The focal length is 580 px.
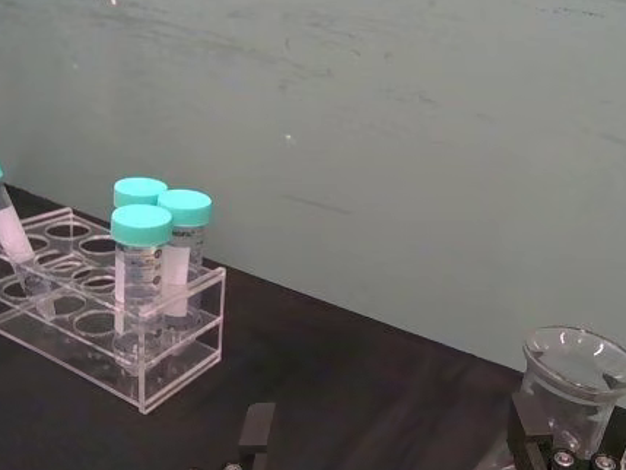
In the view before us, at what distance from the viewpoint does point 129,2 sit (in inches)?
34.61

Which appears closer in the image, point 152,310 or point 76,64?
point 152,310

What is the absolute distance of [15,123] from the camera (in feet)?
3.565

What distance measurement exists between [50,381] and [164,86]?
59.9 cm

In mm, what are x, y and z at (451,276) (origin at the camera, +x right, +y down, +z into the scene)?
(191, 57, 779)

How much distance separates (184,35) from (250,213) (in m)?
0.279

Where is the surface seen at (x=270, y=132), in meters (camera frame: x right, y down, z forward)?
(-0.060, -0.149, 0.837)

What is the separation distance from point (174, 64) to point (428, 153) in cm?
41.2

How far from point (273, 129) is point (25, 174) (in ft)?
1.832

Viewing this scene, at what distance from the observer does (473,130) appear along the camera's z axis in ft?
2.275

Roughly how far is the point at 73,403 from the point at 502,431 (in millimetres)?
286

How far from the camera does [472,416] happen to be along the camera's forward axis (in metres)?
0.406

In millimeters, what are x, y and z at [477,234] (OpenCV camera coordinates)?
(217, -1, 739)

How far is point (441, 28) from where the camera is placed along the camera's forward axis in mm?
671

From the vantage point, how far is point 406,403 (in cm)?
41.4

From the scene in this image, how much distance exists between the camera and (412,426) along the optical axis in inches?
15.46

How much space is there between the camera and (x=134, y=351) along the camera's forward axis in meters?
0.373

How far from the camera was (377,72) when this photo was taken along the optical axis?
73.0 cm

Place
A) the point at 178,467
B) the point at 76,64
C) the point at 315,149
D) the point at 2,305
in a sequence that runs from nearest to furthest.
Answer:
the point at 178,467 → the point at 2,305 → the point at 315,149 → the point at 76,64

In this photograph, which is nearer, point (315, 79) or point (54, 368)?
point (54, 368)

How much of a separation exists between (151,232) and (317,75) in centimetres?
49.0

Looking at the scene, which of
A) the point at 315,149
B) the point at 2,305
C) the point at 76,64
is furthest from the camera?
the point at 76,64

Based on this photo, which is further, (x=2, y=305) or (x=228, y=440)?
(x=2, y=305)
